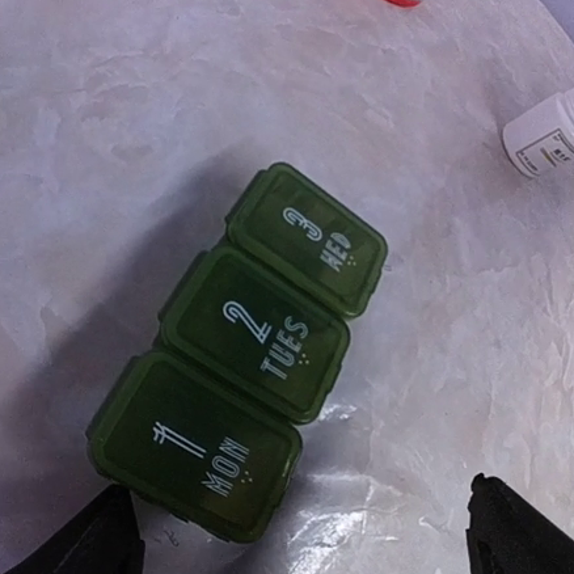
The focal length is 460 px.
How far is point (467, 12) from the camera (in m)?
0.270
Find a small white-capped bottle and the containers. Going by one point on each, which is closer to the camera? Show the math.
Small white-capped bottle: at (558, 127), depth ~ 19.5 cm
Containers: at (245, 350), depth ~ 9.8 cm
Compare the depths: 9.8 < 19.5
Closer to the camera: containers
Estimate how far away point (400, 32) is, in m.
0.215
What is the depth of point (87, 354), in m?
0.105
